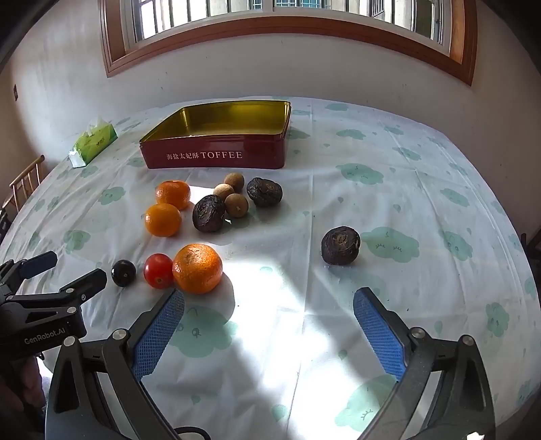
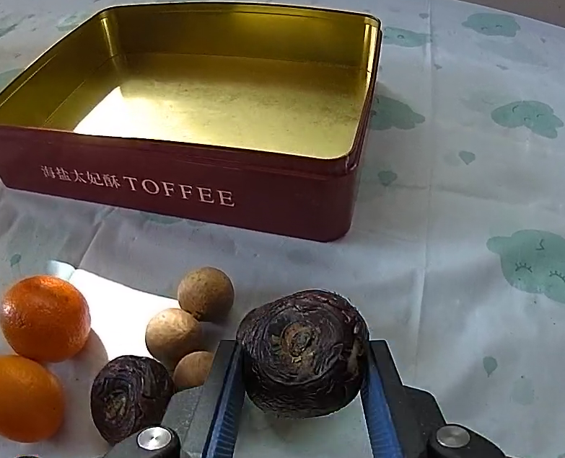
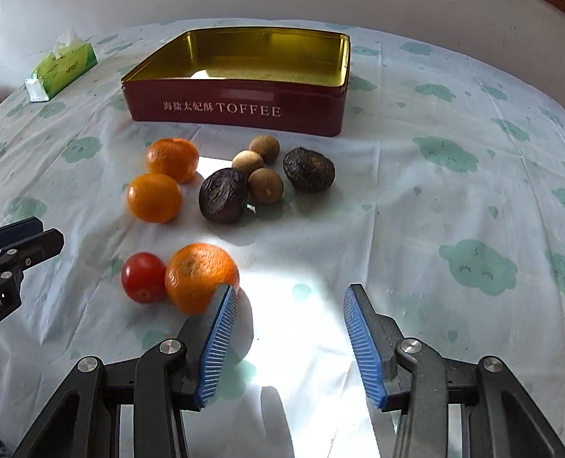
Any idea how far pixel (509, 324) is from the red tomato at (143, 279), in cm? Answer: 23.8 cm
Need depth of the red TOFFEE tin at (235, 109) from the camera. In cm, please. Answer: 24.6 cm
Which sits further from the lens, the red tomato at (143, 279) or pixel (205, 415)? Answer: The red tomato at (143, 279)
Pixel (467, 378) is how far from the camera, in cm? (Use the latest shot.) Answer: 6.2 cm
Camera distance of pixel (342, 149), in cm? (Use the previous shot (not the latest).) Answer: 26.6 cm
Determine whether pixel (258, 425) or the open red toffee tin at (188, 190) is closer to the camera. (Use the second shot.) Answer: Pixel (258, 425)
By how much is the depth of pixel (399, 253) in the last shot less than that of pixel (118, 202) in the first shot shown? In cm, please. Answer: 6.6 cm
